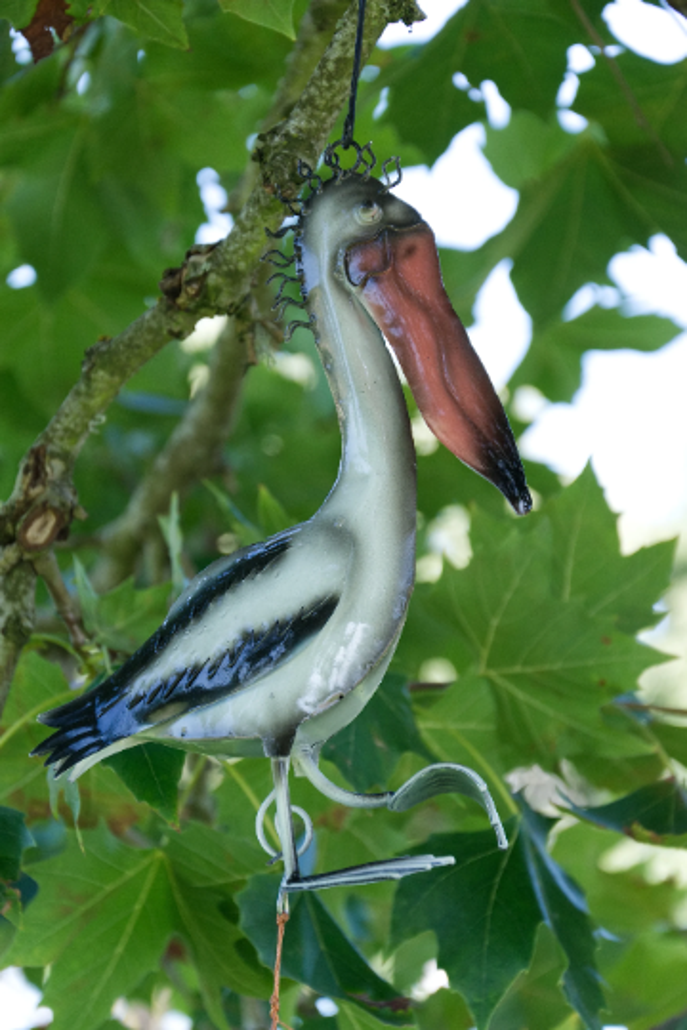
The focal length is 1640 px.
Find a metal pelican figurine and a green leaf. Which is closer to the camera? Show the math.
Metal pelican figurine: at (327, 565), depth ≈ 59.0 cm
Green leaf: at (529, 645), depth ≈ 90.0 cm
Comparison: 59.0 < 90.0
Closer: metal pelican figurine
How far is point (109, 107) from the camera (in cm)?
109.5
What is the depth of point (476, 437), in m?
0.604
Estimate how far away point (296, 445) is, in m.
1.324
